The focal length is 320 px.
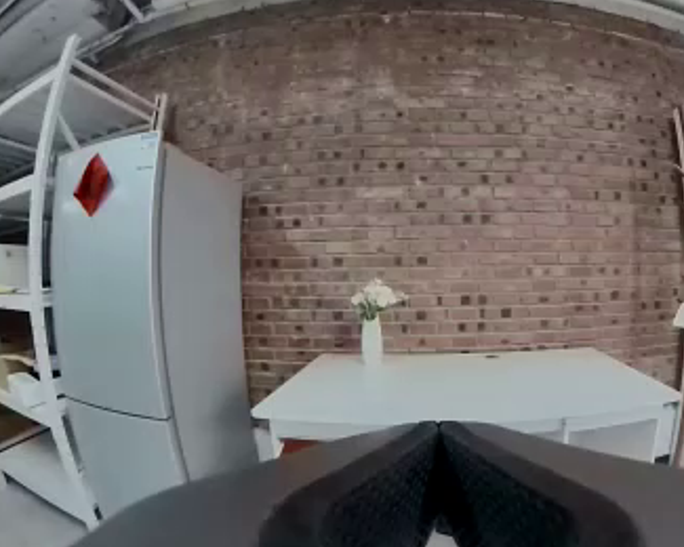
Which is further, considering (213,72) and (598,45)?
(213,72)

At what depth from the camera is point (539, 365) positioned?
995 mm

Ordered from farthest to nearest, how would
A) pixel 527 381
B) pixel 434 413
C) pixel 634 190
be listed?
pixel 634 190
pixel 527 381
pixel 434 413

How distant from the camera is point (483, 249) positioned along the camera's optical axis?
1.244 meters

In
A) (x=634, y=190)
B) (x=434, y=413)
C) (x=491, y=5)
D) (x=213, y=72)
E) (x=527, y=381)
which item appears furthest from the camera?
(x=213, y=72)

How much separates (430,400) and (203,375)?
2.662ft

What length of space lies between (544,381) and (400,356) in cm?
60.1

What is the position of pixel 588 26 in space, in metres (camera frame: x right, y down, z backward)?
(1.186, -1.346, -1.066)

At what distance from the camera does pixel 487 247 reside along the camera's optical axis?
1.239 meters

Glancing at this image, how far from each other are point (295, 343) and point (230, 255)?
0.474m

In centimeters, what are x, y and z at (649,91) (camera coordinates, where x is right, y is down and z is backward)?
(150.1, -98.1, -98.7)

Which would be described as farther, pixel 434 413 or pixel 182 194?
pixel 182 194

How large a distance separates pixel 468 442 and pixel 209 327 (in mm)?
1258

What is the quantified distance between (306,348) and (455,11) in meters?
1.799

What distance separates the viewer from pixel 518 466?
2.60 inches

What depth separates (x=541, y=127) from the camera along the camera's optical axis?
115.9 centimetres

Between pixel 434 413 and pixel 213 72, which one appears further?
pixel 213 72

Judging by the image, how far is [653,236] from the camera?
40.11 inches

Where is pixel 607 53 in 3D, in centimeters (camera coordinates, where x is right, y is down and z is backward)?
(127.0, -117.5, -104.5)

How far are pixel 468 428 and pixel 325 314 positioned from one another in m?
1.342

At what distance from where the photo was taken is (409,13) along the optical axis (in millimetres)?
1313

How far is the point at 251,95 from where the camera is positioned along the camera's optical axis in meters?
1.516

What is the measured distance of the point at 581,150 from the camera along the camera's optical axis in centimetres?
111.0
